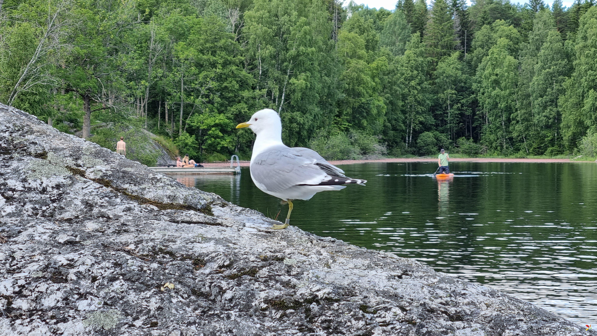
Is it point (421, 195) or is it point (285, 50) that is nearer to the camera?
point (421, 195)

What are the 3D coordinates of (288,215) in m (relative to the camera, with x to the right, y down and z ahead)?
(-0.09, 0.42, 5.38)

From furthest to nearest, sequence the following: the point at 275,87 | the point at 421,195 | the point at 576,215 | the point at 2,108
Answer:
the point at 275,87
the point at 421,195
the point at 576,215
the point at 2,108

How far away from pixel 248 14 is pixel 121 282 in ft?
213

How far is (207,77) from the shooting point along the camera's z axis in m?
59.8

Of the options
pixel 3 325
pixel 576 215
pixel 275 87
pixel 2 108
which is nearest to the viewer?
pixel 3 325

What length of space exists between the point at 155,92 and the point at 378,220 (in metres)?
46.4

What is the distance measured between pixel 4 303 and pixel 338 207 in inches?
764

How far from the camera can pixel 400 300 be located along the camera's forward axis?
3346 mm

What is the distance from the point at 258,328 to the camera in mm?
3072

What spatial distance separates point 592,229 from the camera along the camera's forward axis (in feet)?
53.1

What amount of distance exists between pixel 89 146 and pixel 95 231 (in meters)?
1.42

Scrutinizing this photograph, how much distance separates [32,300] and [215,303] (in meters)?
0.92

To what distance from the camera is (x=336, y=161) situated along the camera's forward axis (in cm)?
7019

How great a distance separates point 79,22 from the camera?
123 feet

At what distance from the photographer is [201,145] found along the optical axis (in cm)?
6122

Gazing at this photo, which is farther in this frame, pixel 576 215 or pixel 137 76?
pixel 137 76

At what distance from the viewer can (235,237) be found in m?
4.14

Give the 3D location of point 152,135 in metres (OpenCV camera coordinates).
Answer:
(-12.03, -2.67, 50.28)

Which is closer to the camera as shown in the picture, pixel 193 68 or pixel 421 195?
pixel 421 195

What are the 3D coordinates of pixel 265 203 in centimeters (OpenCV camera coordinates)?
(-117, 128, 2191)

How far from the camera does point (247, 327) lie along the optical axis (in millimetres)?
3070

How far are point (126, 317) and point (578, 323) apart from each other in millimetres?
5681
